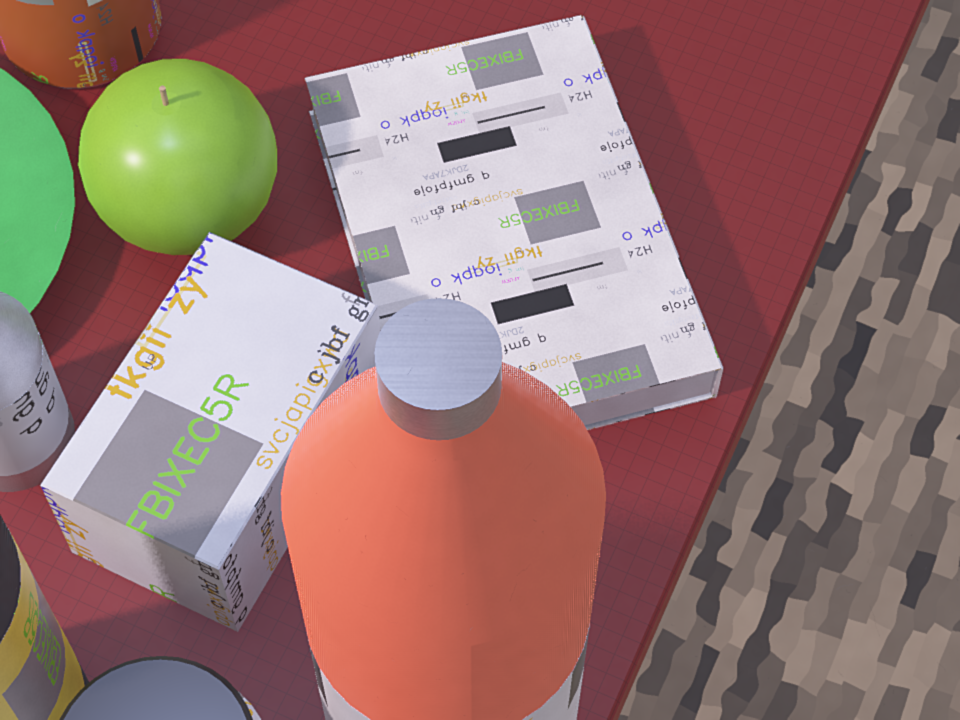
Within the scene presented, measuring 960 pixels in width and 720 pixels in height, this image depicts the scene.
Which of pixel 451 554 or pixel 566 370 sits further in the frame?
pixel 566 370

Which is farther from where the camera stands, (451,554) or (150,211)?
(150,211)

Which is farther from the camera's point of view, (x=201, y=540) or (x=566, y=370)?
(x=566, y=370)

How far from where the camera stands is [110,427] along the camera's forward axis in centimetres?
71.6

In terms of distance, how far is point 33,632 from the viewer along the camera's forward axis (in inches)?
24.06

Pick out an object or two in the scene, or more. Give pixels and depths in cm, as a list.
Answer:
- bottle (445, 531): 47.6 cm

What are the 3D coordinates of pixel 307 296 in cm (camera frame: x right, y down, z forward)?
(-6.7, -2.5, 74.4)

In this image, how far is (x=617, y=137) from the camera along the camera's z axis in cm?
82.7

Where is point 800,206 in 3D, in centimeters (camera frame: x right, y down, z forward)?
(14.1, -6.7, 84.1)

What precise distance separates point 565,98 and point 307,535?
0.38 metres

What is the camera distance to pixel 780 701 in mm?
1677

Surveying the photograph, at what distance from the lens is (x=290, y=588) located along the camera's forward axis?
754mm

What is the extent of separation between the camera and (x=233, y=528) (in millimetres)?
696

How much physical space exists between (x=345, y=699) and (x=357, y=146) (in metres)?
0.32

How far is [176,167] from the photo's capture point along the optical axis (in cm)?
76.7

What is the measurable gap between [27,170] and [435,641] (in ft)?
1.36

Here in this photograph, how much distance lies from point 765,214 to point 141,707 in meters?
0.38

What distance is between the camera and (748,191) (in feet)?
2.77
